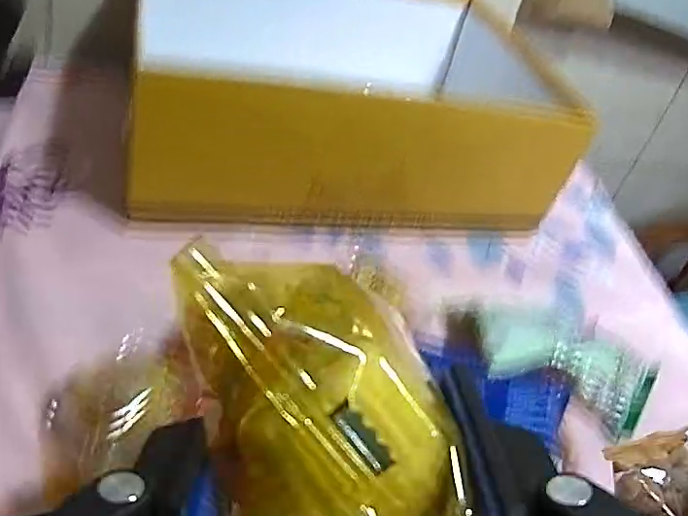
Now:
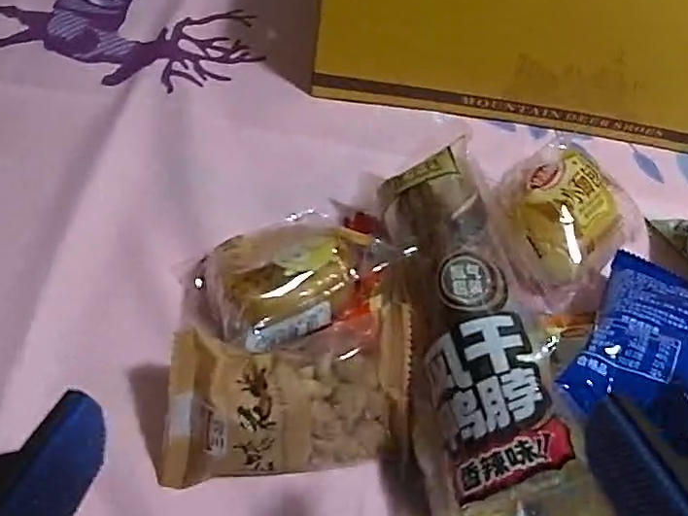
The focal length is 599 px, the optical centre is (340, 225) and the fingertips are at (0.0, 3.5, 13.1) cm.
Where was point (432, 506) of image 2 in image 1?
out of view
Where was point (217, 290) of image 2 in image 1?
[70, 411]
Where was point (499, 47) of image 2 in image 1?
[294, 169]
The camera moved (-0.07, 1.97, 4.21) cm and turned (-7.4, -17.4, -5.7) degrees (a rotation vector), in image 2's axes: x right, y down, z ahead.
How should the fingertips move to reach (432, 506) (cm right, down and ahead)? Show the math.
Match in image 1: out of view, so can't triangulate
Estimated depth ≈ 19.0 cm
Right of the camera ≈ 3.2 cm
Down from the camera ≈ 9.8 cm
From the fingertips = (right, down, depth) - fingertips = (3.2, 9.8, 19.0) - (0.0, 3.5, 13.1) = (3.2, 6.3, 5.9) cm
Would closing now pinch that exact spot? no
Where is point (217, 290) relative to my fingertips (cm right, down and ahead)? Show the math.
Match in image 1: (70, 411)
Lens distortion: too large to triangulate
Estimated depth ≈ 22.3 cm
Right of the camera = (x - centre x) * depth / focal length = (217 - 340) * 22.3 / 599 = -4.6 cm
Down from the camera = (y - centre y) * depth / focal length = (290 - 225) * 22.3 / 599 = 2.4 cm
From the fingertips = (right, down, depth) - fingertips = (-4.6, 2.4, 22.3) - (0.0, 3.5, 13.1) = (-4.6, -1.1, 9.2) cm
Would closing now pinch that exact spot? no
